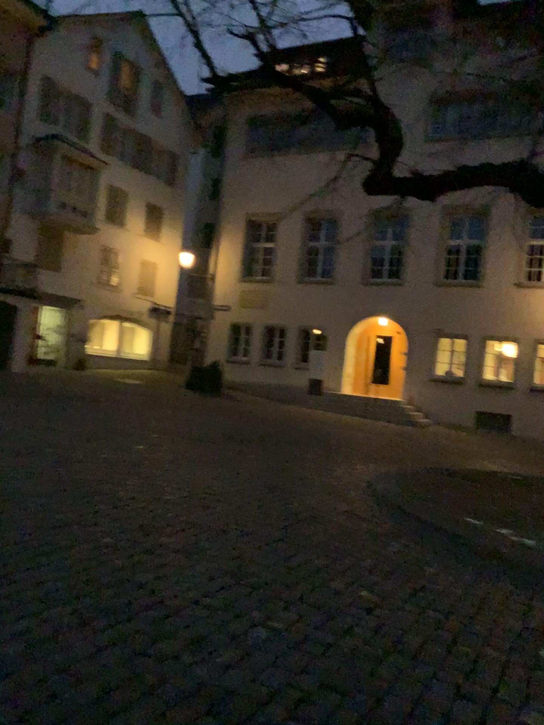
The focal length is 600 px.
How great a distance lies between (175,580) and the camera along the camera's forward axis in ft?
11.0

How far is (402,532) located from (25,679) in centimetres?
334

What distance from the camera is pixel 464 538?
490 centimetres

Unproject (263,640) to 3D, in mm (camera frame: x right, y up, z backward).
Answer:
(-34, -1312, -2773)

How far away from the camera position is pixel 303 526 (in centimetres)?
478

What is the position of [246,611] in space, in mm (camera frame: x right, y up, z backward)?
(-124, -1305, -3064)

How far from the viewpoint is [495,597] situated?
143 inches

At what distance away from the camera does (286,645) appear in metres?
2.74

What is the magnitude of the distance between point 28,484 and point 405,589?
3.13 meters

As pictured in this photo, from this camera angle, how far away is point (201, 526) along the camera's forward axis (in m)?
4.45

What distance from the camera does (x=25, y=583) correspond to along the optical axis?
312 centimetres

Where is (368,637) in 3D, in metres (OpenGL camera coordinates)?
(0.47, -1.37, -2.92)

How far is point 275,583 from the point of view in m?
3.50

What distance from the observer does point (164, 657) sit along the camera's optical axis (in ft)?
8.31
